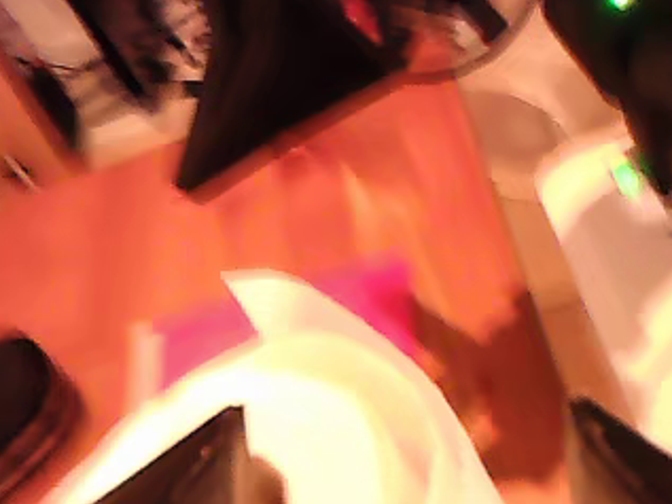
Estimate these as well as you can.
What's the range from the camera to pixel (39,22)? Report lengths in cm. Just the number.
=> 139.6
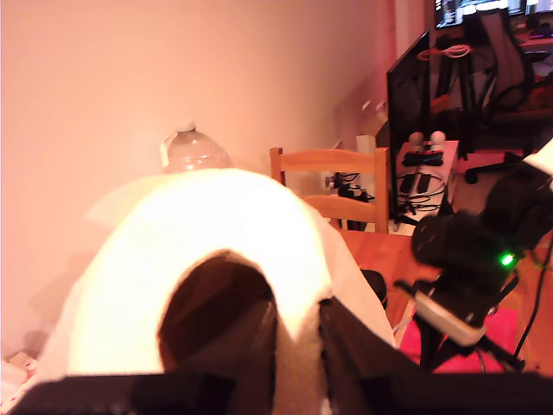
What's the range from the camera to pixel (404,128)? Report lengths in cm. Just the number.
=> 154.0
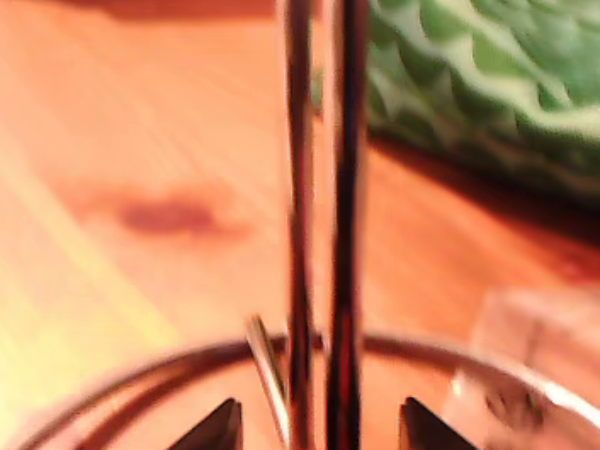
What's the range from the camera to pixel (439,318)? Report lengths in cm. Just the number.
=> 19.4
